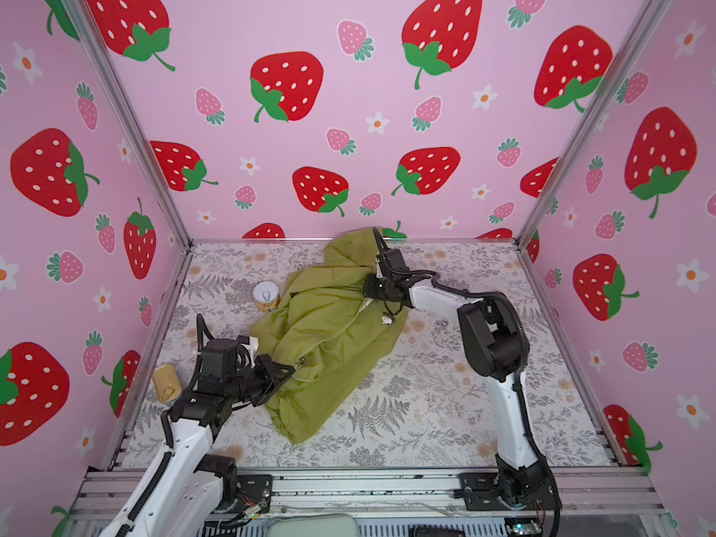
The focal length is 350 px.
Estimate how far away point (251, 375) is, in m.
0.712
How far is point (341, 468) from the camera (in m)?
0.796
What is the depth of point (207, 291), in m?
1.110
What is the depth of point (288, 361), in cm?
80.7
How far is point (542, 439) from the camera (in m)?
0.832
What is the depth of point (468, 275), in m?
1.154
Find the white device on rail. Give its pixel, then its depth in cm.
(341, 523), 69.4 cm
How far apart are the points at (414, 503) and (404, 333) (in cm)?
41.2
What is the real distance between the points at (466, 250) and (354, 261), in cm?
40.5
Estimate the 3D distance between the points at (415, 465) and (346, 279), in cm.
49.9
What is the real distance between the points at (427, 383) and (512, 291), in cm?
43.8
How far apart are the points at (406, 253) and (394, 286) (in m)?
0.392
